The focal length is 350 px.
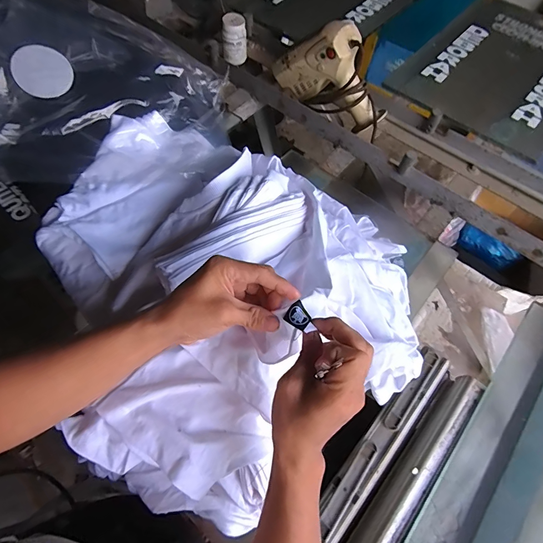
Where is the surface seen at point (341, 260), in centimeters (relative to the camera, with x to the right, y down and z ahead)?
(11.2, -1.7, 55.8)

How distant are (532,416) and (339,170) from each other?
1.824 ft

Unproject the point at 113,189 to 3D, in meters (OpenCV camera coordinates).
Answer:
(-0.256, -0.133, 0.568)

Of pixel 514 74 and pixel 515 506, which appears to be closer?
pixel 515 506

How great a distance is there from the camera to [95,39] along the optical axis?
2.048ft

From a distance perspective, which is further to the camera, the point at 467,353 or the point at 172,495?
the point at 467,353

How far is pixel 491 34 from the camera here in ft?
3.31

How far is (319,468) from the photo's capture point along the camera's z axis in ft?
1.05

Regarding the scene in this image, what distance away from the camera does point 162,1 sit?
1.01m

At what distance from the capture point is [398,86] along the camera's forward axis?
0.91m

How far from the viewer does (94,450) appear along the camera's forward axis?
383 mm

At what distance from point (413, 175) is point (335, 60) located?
28.1cm

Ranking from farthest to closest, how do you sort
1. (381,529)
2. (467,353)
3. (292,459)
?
(467,353), (381,529), (292,459)

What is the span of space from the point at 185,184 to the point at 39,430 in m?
0.39

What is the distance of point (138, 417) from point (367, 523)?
0.77 metres

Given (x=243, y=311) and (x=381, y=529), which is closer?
(x=243, y=311)

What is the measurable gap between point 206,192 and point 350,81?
43.4 cm

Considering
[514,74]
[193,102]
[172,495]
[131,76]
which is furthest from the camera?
[514,74]

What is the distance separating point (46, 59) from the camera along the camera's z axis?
588 mm

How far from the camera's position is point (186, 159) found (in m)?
0.63

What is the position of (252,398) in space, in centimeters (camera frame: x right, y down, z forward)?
(-2.2, 14.4, 39.6)

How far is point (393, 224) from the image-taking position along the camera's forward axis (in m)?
0.68

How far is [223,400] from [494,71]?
3.544 ft
